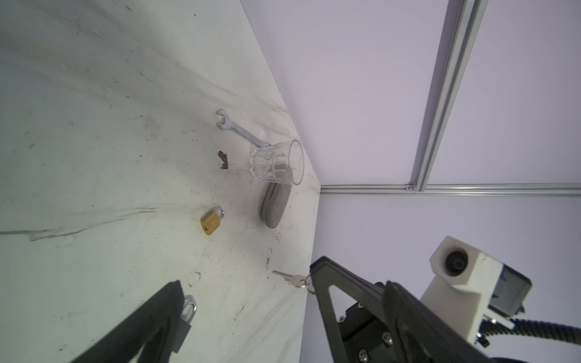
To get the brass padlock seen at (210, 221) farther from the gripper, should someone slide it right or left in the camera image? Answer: left
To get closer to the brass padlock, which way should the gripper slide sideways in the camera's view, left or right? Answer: left
